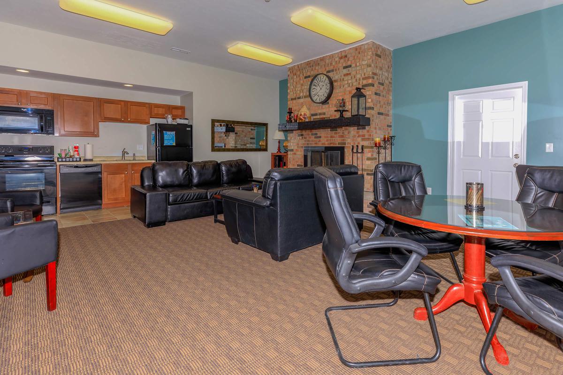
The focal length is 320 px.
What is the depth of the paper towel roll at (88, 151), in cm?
593.8
